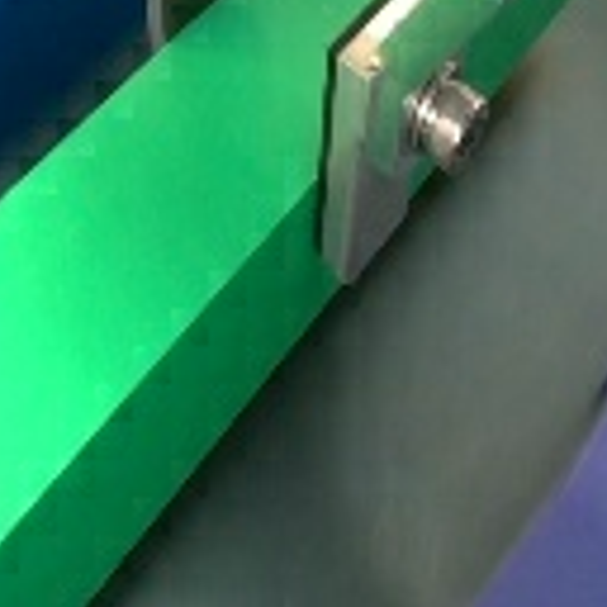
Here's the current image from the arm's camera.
From the camera, point (433,514) is more distant than point (505,585) by 4.2 cm.
From the viewpoint of this photo, point (599,258) is 19.2 cm away.
The depth of point (585,16) is 23.0 cm.
The camera sees point (239,158) at a depth of 13.7 cm.
From the viewpoint of this photo, point (26,253) is 12.4 cm away.
The depth of point (7,358) is 11.5 cm.
The direct distance between point (26,253) and point (239,158) works out to 4.0 cm.
